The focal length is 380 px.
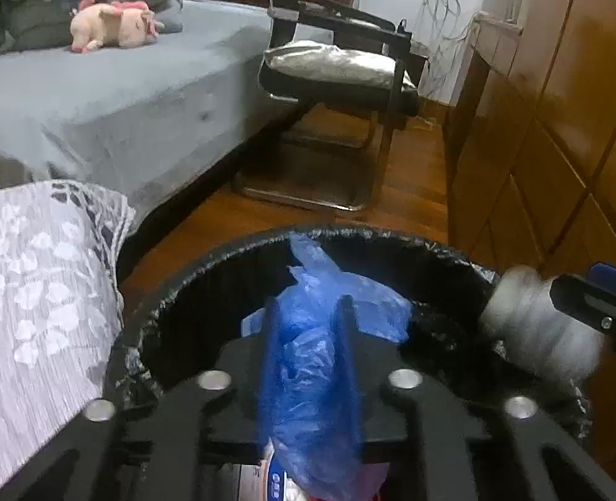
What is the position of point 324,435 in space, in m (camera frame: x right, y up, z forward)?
(0.005, -0.059, 0.111)

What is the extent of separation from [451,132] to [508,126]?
40.66 inches

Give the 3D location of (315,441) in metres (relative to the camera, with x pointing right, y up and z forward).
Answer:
(0.002, -0.063, 0.113)

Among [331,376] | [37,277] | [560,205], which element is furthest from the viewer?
[560,205]

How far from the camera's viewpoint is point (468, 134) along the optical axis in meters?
1.411

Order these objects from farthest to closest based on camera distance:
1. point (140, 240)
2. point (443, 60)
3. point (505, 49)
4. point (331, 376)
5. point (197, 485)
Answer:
point (443, 60)
point (505, 49)
point (140, 240)
point (331, 376)
point (197, 485)

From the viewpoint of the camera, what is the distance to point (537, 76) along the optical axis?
722 mm

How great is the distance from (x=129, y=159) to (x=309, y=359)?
30.29 inches

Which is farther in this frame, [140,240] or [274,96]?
[274,96]

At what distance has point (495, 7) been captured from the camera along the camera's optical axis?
1.609 m

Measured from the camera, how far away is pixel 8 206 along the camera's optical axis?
0.983 ft

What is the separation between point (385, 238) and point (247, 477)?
0.797ft

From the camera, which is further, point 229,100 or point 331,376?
point 229,100

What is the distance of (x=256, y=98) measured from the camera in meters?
1.233

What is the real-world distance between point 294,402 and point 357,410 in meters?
0.040

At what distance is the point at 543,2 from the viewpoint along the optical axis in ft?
2.296

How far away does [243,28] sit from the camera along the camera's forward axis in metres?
1.356

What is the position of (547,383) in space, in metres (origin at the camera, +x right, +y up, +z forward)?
(0.183, -0.108, 0.238)

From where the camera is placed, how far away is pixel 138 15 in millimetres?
922

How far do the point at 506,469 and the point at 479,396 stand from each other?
28.3 centimetres

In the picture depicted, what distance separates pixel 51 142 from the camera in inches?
20.85

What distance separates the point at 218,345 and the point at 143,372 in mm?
90
